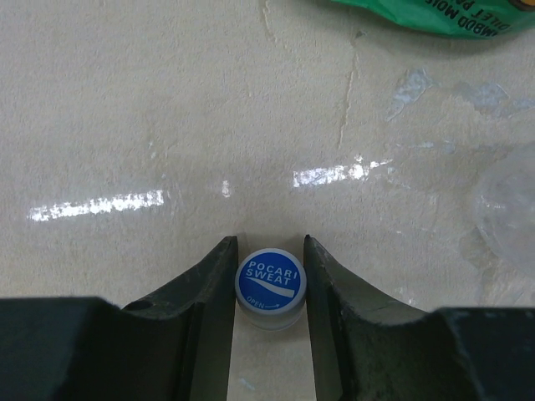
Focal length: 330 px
> For a narrow frame that holds only half the photo, left or right, which half should go in so the part of the green bag at (460, 18) is excluded?
Left
> Would turning the camera to the right make the green bag at (460, 18) drift toward the edge of the frame?
No
